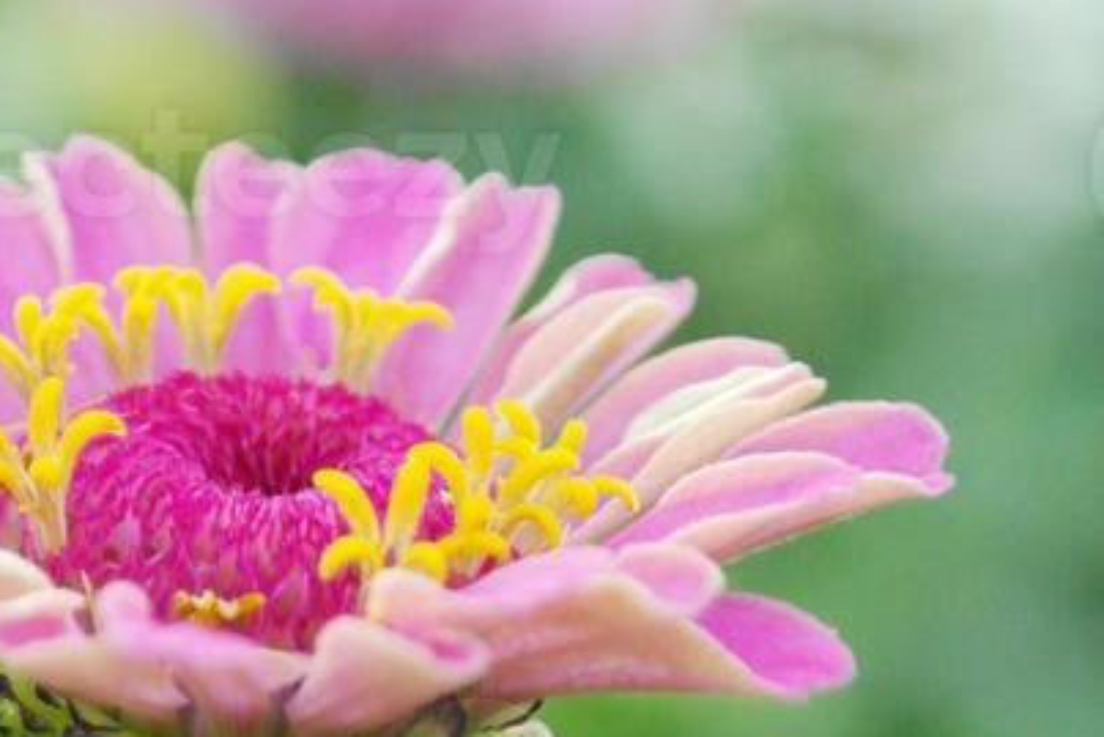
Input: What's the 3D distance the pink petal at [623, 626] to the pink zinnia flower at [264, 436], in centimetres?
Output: around 4 centimetres
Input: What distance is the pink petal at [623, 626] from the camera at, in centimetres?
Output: around 20 centimetres
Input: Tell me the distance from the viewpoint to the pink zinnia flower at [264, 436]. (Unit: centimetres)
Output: around 24 centimetres
